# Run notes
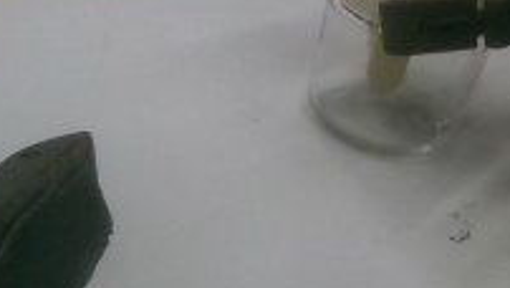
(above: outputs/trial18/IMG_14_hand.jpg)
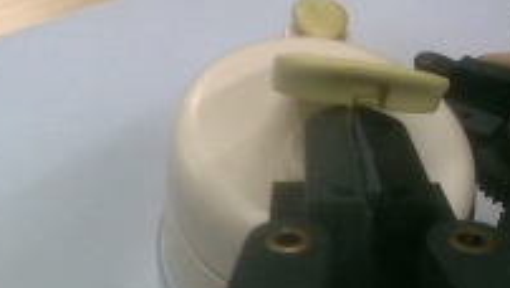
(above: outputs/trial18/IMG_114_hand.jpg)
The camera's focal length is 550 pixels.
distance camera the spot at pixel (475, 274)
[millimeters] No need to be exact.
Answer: 64
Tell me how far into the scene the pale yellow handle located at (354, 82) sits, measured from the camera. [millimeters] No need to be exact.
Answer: 100
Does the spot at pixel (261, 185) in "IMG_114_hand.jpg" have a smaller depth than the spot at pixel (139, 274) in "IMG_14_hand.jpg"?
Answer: yes
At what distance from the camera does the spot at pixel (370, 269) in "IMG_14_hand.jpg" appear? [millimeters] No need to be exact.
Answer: 215
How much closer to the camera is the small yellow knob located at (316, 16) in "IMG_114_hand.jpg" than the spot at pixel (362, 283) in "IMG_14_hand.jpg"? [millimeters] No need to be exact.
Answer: 36
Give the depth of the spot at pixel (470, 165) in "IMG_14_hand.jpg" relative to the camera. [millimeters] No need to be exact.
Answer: 282
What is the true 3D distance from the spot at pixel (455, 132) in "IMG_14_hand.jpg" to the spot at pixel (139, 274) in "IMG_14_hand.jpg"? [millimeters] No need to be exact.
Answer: 196
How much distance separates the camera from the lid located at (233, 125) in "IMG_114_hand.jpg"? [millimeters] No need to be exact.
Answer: 128
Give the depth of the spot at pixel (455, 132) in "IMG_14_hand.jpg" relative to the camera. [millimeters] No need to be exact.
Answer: 306
